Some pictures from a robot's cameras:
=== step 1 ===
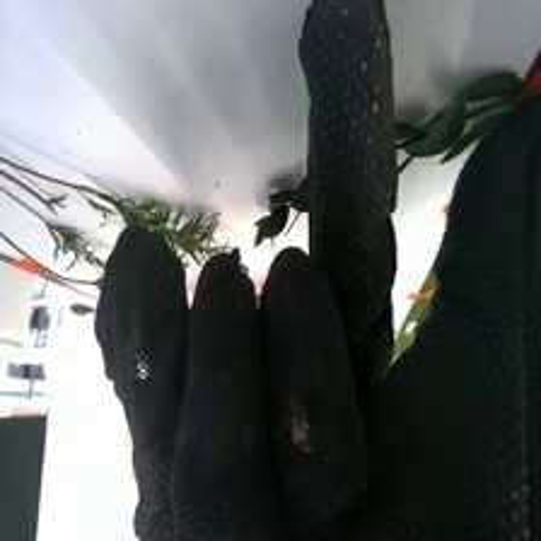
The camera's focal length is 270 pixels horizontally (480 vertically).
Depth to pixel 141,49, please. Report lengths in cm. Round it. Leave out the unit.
8
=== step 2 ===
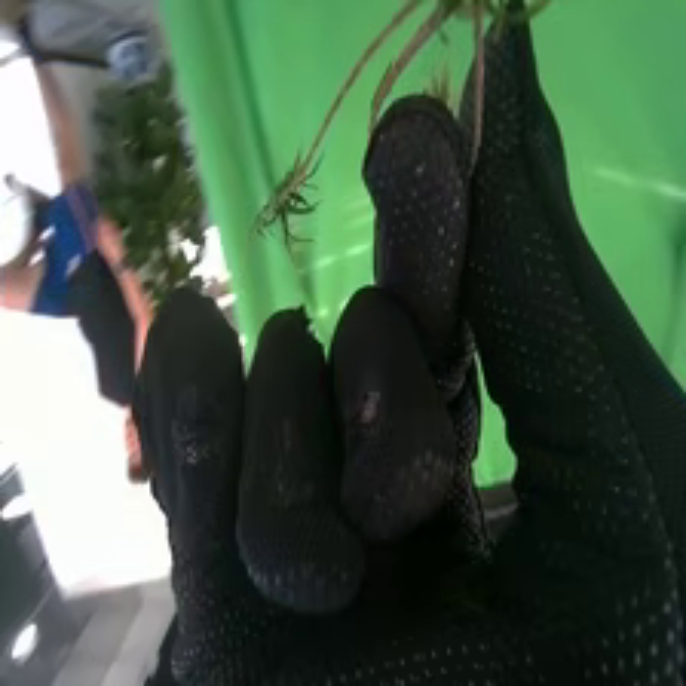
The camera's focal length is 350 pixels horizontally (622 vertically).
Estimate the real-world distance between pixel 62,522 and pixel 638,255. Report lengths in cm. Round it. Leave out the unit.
380
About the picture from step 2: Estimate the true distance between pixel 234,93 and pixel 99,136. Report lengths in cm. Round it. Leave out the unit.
197
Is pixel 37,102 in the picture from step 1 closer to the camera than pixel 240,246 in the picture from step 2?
Yes.
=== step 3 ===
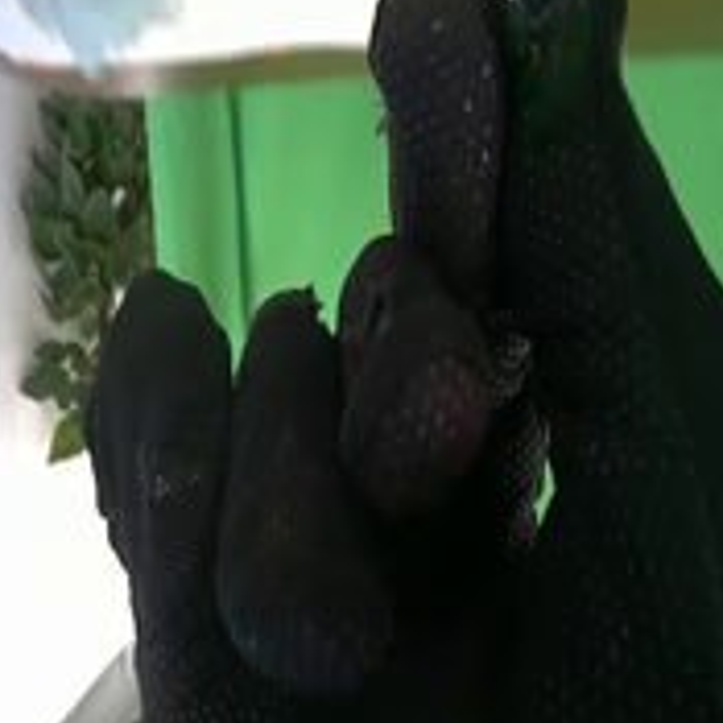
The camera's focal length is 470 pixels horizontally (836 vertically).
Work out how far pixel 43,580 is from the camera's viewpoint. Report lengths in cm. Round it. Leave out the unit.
270
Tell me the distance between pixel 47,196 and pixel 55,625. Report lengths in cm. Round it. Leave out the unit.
139
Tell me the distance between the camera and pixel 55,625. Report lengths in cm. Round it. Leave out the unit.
274
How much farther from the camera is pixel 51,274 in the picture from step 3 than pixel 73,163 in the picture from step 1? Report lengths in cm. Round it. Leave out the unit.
248
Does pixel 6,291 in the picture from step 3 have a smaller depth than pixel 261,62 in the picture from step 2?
No.
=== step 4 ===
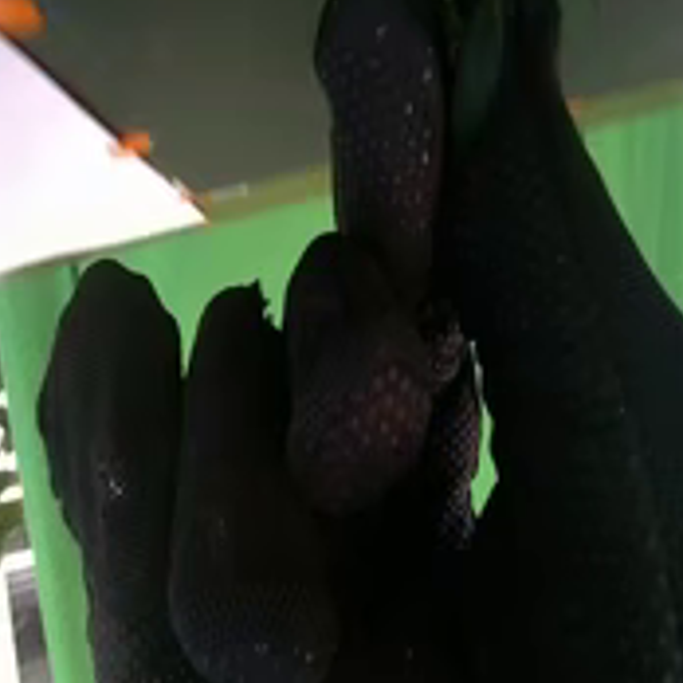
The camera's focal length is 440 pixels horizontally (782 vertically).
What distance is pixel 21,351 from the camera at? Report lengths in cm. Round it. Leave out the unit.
115
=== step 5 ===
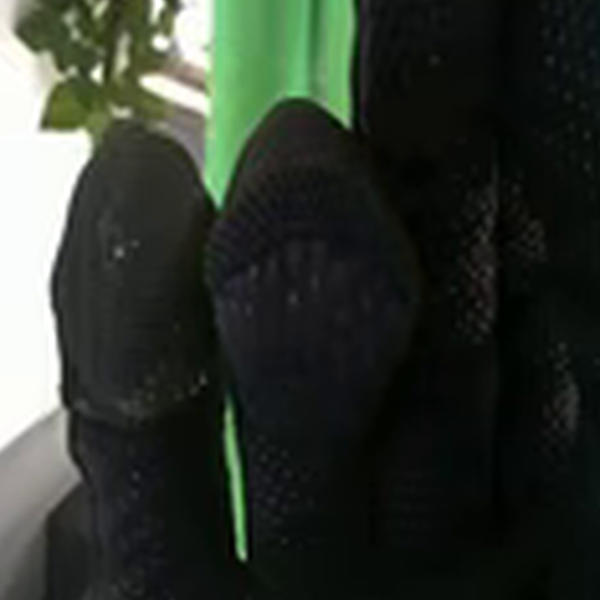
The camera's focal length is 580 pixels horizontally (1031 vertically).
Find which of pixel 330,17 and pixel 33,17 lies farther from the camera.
pixel 33,17
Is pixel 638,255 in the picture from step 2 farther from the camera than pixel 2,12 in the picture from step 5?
No.
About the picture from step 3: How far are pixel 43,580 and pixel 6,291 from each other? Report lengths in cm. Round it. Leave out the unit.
94
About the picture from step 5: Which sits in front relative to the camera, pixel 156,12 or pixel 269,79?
pixel 269,79
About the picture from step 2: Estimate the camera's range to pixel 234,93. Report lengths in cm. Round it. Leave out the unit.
121
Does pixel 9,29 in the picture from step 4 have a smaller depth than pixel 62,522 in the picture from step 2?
Yes.
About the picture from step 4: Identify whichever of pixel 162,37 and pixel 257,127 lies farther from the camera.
pixel 257,127
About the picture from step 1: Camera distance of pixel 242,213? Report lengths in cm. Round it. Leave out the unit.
15
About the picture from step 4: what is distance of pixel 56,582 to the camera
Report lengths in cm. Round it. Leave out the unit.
124
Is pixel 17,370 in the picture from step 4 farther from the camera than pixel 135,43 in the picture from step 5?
No.
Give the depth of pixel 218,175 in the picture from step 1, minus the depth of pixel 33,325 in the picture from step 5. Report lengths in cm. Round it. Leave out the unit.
-291
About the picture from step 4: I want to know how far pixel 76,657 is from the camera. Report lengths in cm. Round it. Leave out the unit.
126
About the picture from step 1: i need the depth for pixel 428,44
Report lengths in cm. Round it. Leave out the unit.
8
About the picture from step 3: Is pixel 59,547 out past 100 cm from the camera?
Yes.
